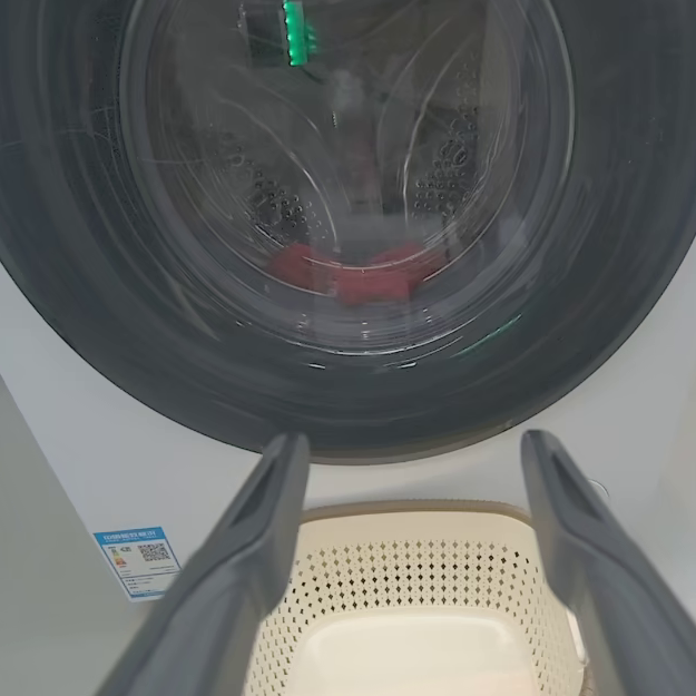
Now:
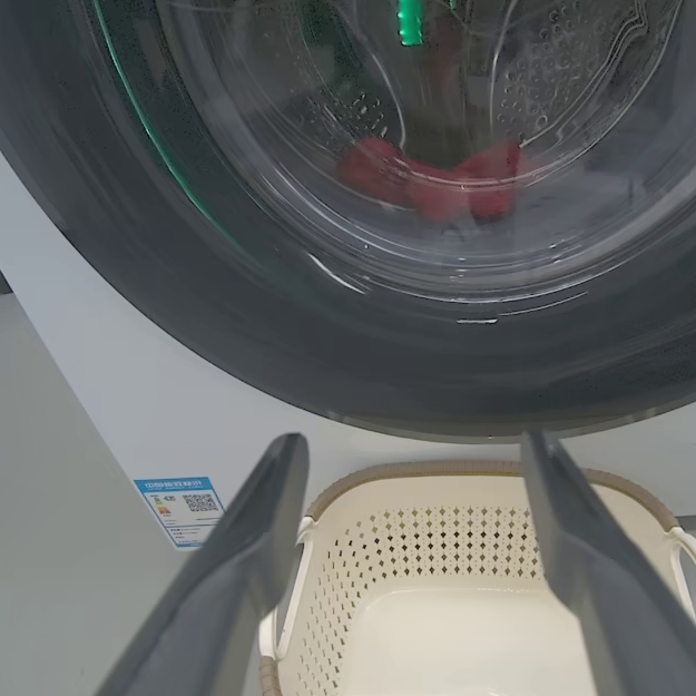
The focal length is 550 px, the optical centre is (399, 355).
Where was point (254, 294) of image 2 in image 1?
[204, 366]
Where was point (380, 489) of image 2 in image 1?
[318, 528]
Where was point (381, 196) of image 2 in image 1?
[308, 284]
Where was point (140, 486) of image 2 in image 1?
[99, 538]
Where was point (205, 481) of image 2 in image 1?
[158, 531]
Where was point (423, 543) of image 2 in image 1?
[357, 579]
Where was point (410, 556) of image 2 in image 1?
[345, 591]
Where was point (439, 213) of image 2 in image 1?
[355, 296]
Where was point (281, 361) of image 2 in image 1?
[226, 419]
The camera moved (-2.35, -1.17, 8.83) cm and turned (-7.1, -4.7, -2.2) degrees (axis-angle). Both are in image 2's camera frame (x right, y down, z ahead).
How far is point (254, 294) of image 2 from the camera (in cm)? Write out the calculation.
Same point in image 1: (204, 366)
Lens distortion: small
Corrected for the turn = (204, 366) rotated by (7.1, 4.7, 2.2) degrees = (254, 292)
Disparity in y = 292 - 294 = -2 px, too small to triangulate
Depth ≈ 30.3 cm
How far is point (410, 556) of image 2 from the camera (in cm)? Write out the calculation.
Same point in image 1: (345, 591)
Lens distortion: small
Corrected for the turn = (345, 591) rotated by (7.1, 4.7, 2.2) degrees = (384, 512)
Disparity in y = 512 - 556 = -44 px
Pixels from centre = 512 - 355 = 157 px
Depth = (focal length * move down - pixels from centre * move ahead) / disparity = (550 * (-1.17) - 157 * 8.83) / (-44) = (-643.5 - 1386.31) / (-44) = -2029.81 / (-44) = 46.1 cm
